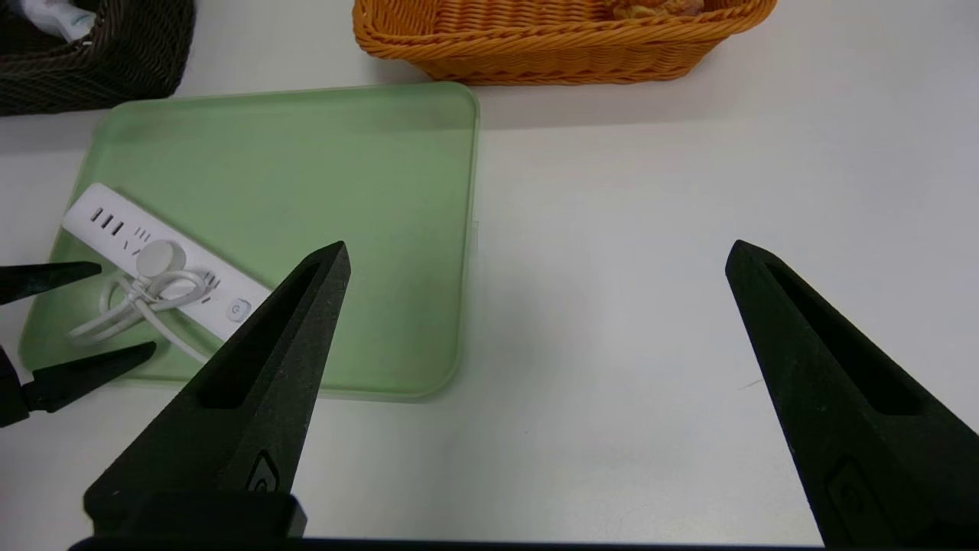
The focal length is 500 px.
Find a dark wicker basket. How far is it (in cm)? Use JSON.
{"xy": [120, 66], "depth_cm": 42.8}
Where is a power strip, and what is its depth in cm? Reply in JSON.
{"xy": [113, 226], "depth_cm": 40.9}
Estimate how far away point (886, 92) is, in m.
0.377
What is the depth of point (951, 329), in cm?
31.7
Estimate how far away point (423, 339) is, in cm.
36.9
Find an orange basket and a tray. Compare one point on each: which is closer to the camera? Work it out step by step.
Orange basket: pixel (474, 40), depth ≈ 34.4 cm
Tray: pixel (277, 173), depth ≈ 43.9 cm
Comparison: 34.4 < 43.9
Closer: orange basket
